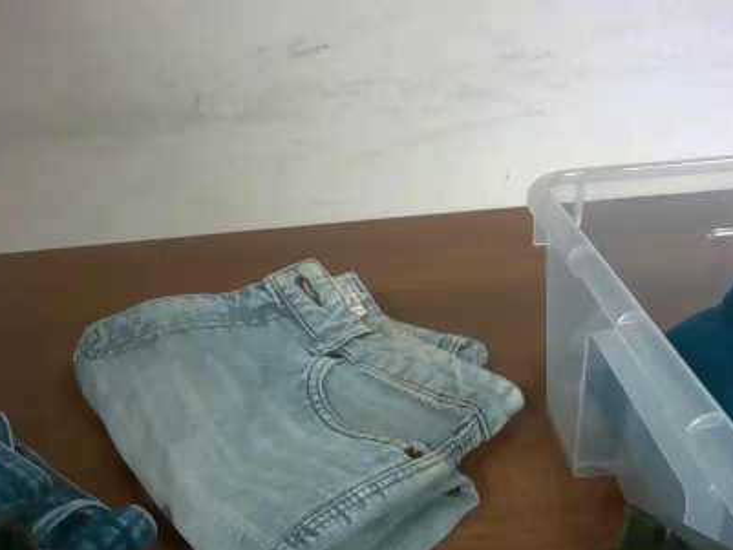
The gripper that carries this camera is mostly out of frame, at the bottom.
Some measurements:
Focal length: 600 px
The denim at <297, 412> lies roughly 9 inches from the fingertips.
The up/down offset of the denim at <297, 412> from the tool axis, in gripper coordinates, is 5 inches down.
